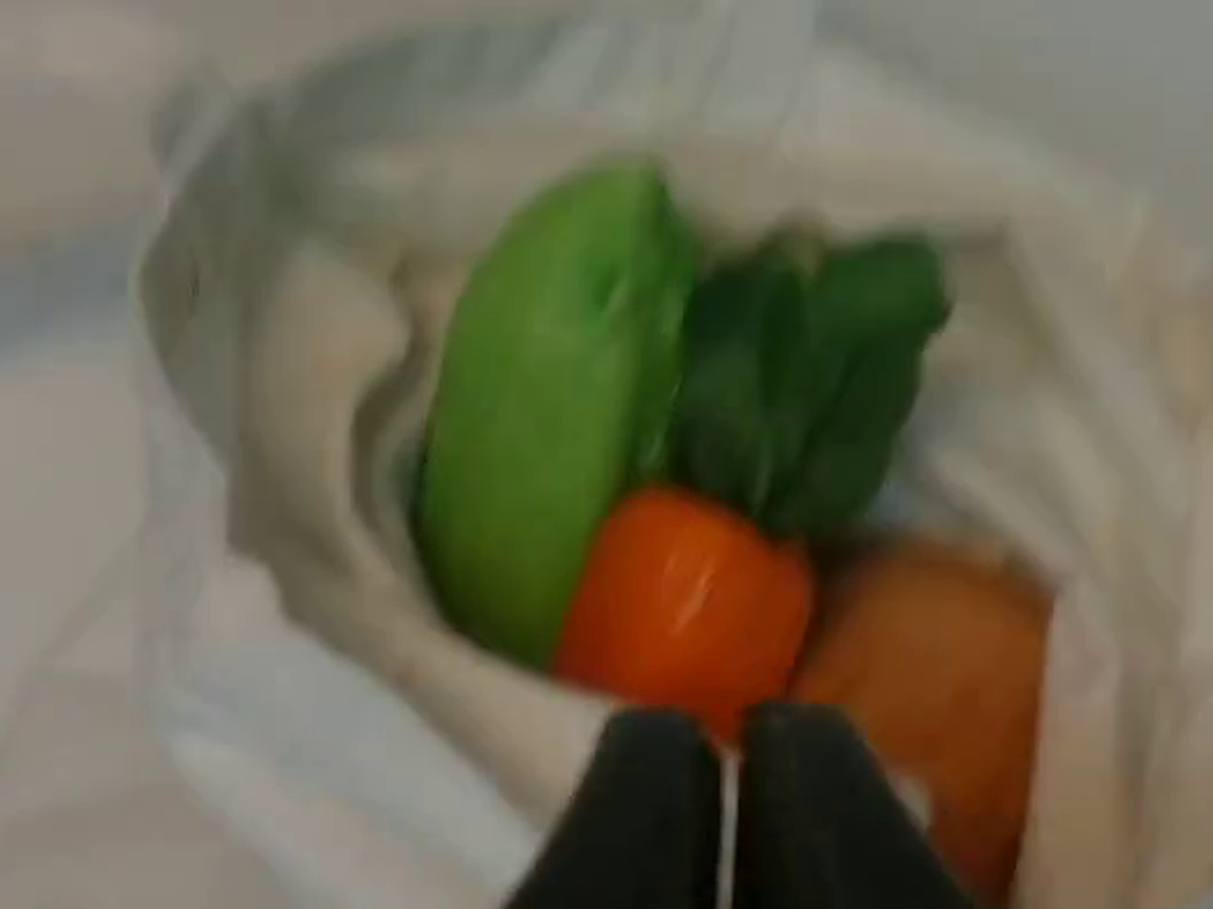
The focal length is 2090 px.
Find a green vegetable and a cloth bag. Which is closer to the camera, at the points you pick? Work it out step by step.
Green vegetable: at (563, 334), depth ≈ 33.1 cm
Cloth bag: at (378, 750), depth ≈ 29.3 cm
Comparison: 29.3 < 33.1
Closer: cloth bag
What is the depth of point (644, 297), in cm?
33.3
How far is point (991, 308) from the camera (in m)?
0.356
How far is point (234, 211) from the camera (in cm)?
34.5
